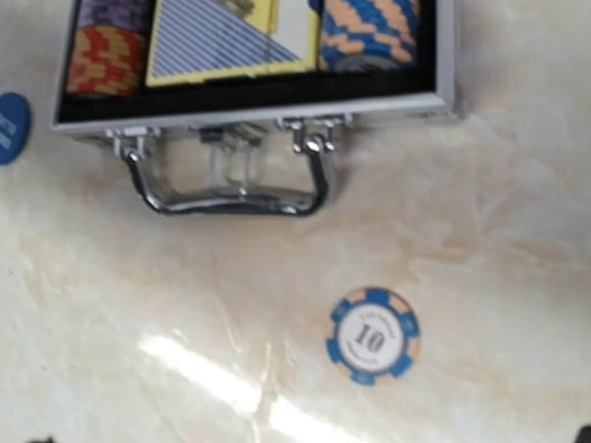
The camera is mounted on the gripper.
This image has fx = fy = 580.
Which of the blue chip at (x=373, y=341) or the blue button at (x=8, y=122) would a wiper moving upward from the image's bottom border reach sooner?
Answer: the blue chip
Which way would you flick the blue button at (x=8, y=122), left or right from the camera's view, to widen its gap to the blue chip at (x=373, y=341)?
Answer: left
After a horizontal flip of the picture, would the blue button at (x=8, y=122) sit further to the left or right than the blue chip at (x=373, y=341)?
Answer: right
A time-of-flight sensor at the camera times light round trips. Which gives the shorter round trip: the blue chip at (x=373, y=341) or the blue button at (x=8, y=122)?
Answer: the blue chip
